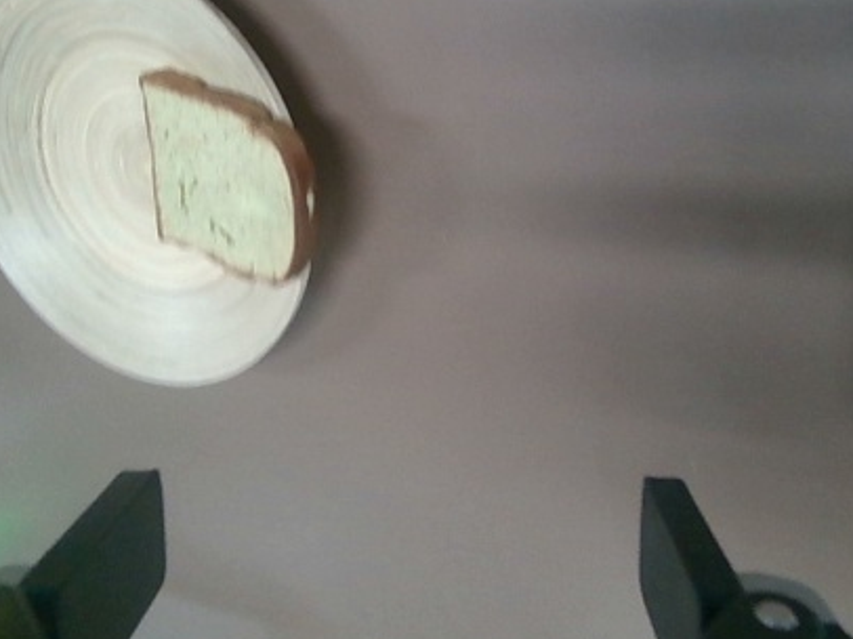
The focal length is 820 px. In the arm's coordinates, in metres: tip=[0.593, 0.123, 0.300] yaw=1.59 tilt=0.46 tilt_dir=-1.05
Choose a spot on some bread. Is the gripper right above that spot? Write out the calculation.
Bread: pixel (232, 165)
Where the gripper would land: (664, 139)
Error right in the image: about -0.241 m
Error up in the image: about -0.025 m
Image right, in the arm's axes = (cos(yaw), sin(yaw)) = (cos(1.59), sin(1.59)) = (-0.019, 1.000)
Image up, in the arm's axes = (-sin(yaw), cos(yaw)) = (-1.000, -0.019)
Move = error right * image right + error up * image up = -0.241 * (-0.019, 1.000) + (-0.025) * (-1.000, -0.019) = (0.030, -0.241) m
Goal = tip + move = (0.593, 0.123) + (0.030, -0.241) = (0.623, -0.118) m
Distance to move = sqrt(0.030^2 + (-0.241)^2) = 0.243 m
Lined up (within 0.02 m)? 0.243 >= 0.02, so no
